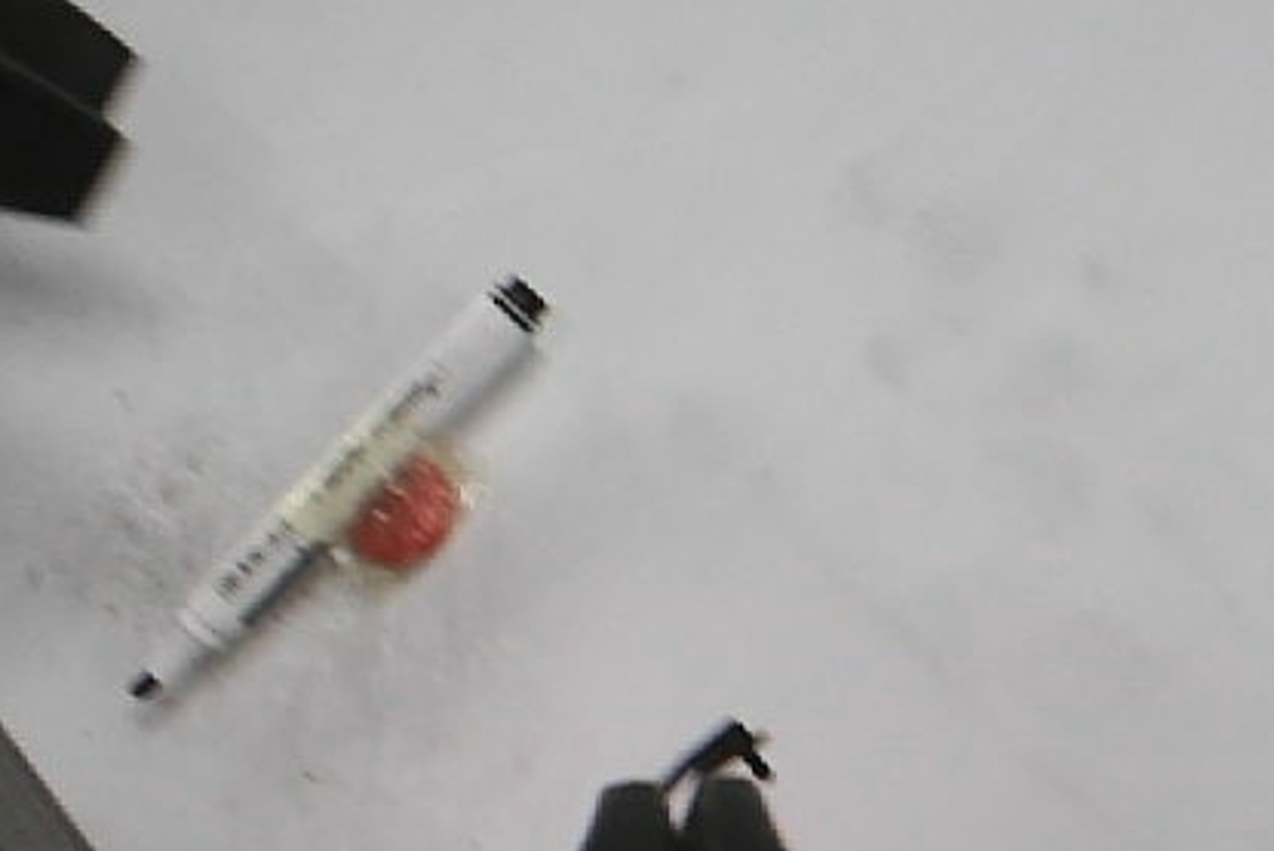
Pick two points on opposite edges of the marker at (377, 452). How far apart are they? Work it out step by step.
True size ≈ 14.7 cm
Edge pixels: (134, 696), (535, 294)
Apparent size = √((535 - 134)² + (696 - 294)²) = 568 px
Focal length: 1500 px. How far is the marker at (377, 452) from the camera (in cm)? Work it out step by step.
Distance = focal length × true size / apparent size = 1500 × 14.7 / 568 = 38.8 cm
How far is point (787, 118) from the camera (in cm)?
39.2
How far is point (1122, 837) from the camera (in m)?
0.304
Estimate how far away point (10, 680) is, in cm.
40.8
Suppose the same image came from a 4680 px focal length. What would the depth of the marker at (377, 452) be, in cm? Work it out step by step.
Distance = focal length × true size / apparent size = 4680 × 14.7 / 568 = 121.1 cm
